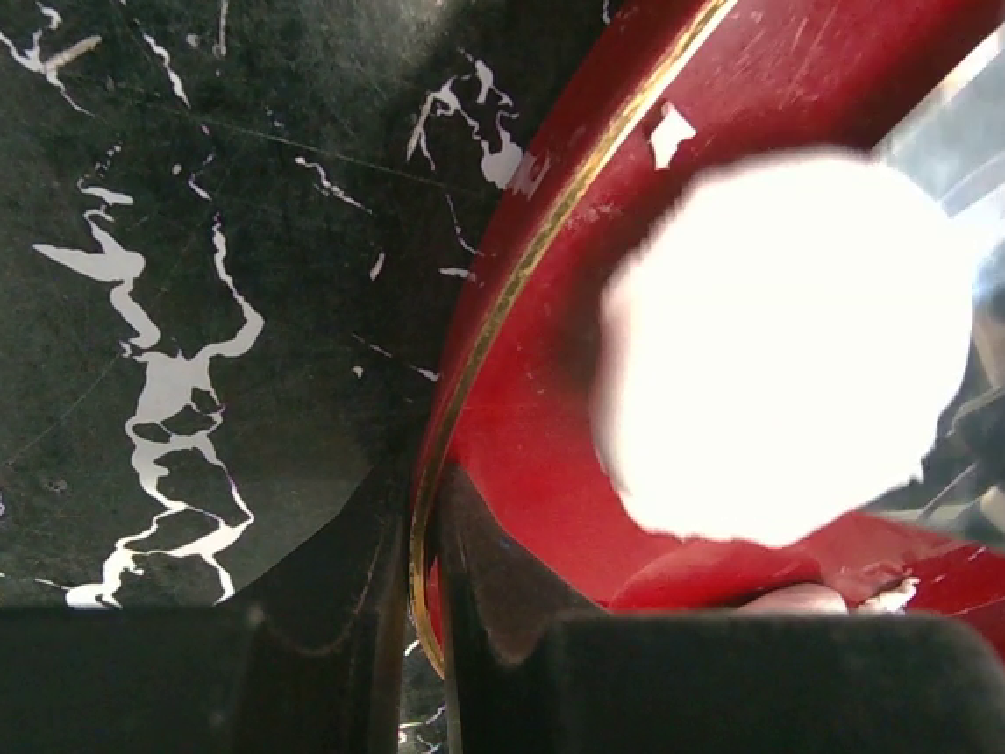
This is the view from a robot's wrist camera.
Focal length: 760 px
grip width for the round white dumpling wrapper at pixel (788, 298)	2 inches
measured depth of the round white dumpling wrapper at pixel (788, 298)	4 inches
